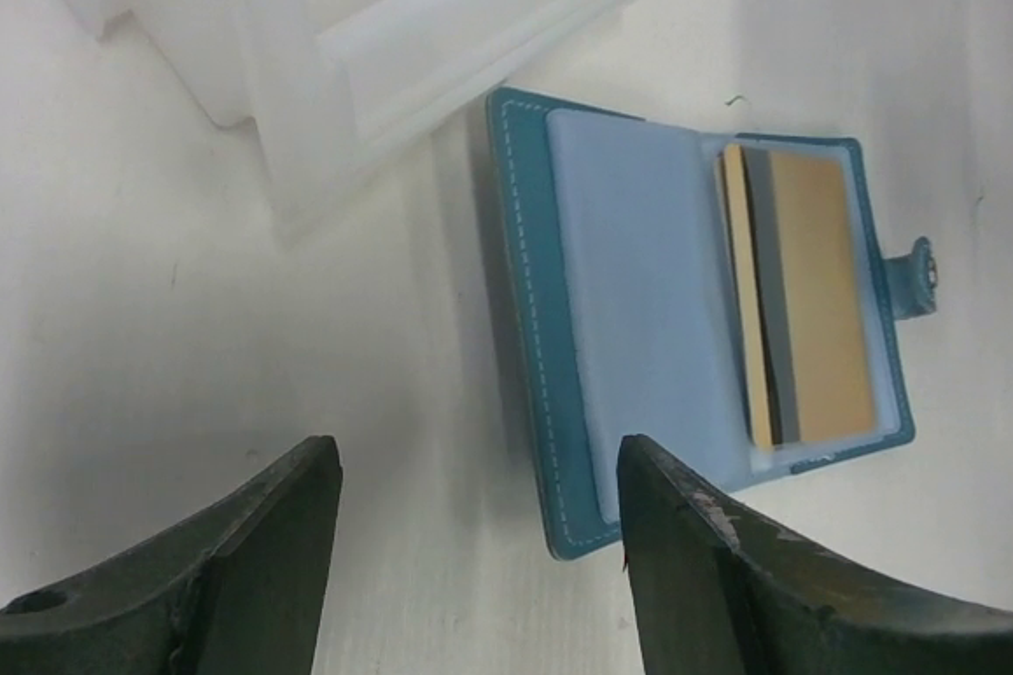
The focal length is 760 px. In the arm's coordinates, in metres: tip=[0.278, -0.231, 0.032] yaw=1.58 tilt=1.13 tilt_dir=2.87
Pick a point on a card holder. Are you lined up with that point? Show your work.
Card holder: pixel (613, 203)
Going straight down, the gripper lands at: (424, 458)
Offset right in the image ≈ 0.041 m
Offset up in the image ≈ 0.061 m
Image right, in the arm's axes = (cos(yaw), sin(yaw)) = (cos(1.58), sin(1.58)) = (-0.009, 1.000)
Image up, in the arm's axes = (-sin(yaw), cos(yaw)) = (-1.000, -0.009)
Move = offset right · image right + offset up · image up = 0.041 · (-0.009, 1.000) + 0.061 · (-1.000, -0.009) = (-0.061, 0.040) m
Target = tip + move = (0.278, -0.231) + (-0.061, 0.040) = (0.217, -0.191) m
Distance to move = √((-0.061)² + 0.040²) = 0.073 m
Lined up (within 0.02 m)? 0.073 ≥ 0.02, so no
